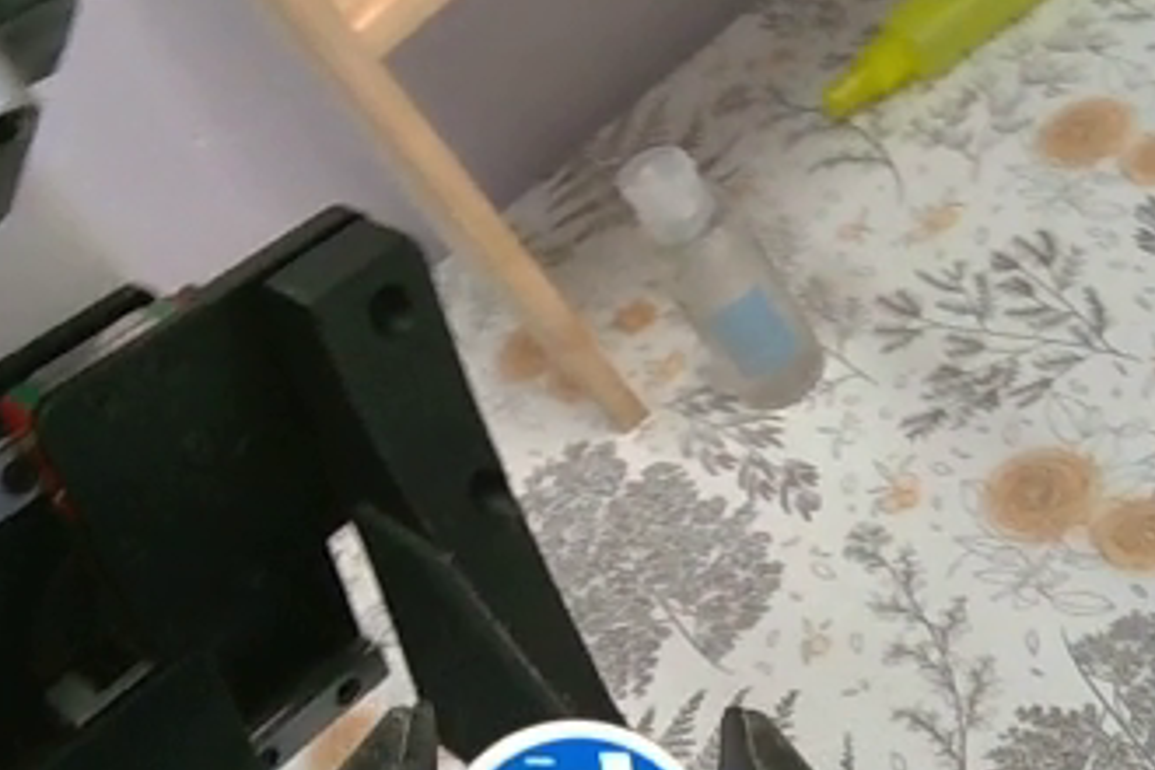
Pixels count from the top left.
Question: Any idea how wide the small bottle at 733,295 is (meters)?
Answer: 0.037 m

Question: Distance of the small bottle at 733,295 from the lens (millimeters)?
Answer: 522 mm

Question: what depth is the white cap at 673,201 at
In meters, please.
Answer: 0.498 m

